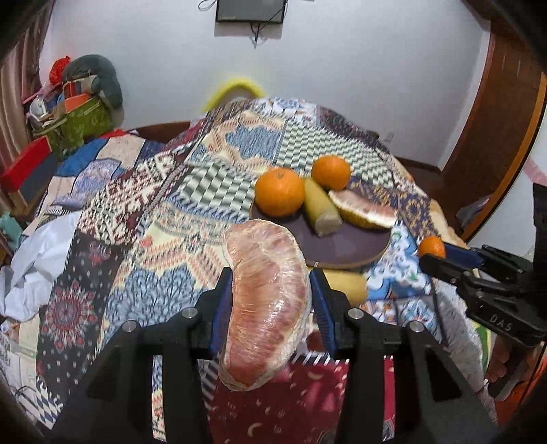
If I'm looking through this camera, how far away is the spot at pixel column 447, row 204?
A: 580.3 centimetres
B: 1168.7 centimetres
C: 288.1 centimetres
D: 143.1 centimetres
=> D
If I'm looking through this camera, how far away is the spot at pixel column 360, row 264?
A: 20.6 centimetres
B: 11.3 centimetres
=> A
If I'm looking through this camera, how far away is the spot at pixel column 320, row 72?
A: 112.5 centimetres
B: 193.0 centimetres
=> A
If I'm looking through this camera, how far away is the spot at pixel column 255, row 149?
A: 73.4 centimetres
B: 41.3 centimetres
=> B
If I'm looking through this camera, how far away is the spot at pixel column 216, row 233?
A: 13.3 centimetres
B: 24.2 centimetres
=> B
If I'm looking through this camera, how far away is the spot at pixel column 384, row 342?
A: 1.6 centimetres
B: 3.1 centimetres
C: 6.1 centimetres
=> C
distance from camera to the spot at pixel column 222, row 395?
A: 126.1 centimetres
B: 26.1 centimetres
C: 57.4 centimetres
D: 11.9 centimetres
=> D
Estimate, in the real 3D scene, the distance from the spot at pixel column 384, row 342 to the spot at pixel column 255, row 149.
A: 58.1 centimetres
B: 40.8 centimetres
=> B
